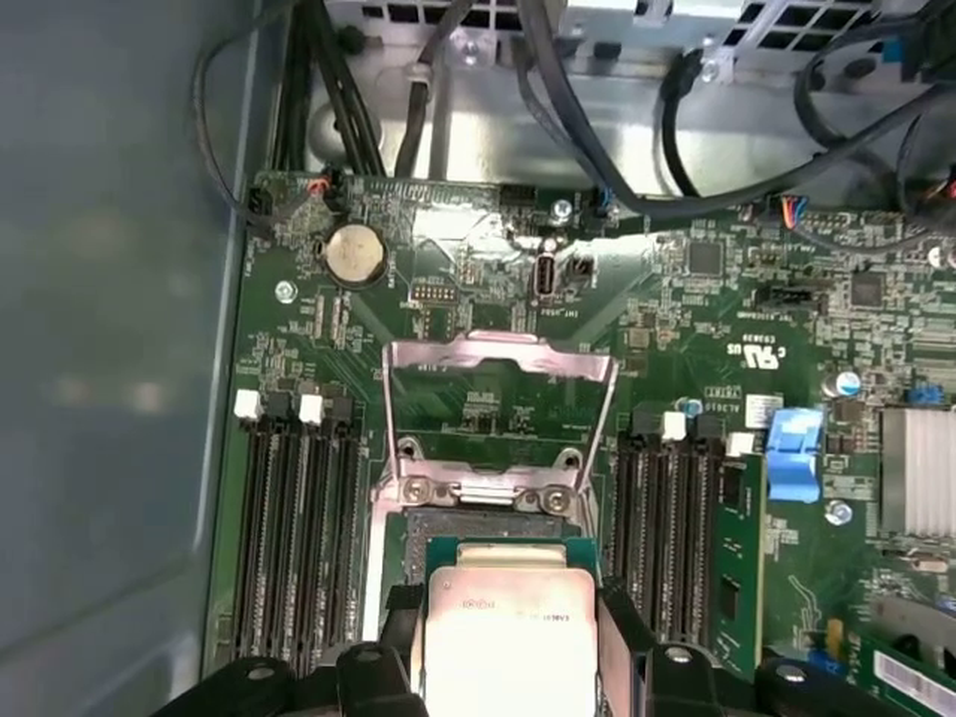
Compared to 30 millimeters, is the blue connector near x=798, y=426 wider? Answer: no
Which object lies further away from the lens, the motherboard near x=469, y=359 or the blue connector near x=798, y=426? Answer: the blue connector
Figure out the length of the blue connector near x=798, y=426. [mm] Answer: approximately 31 millimeters
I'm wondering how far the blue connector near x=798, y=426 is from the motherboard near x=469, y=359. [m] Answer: approximately 0.119 meters
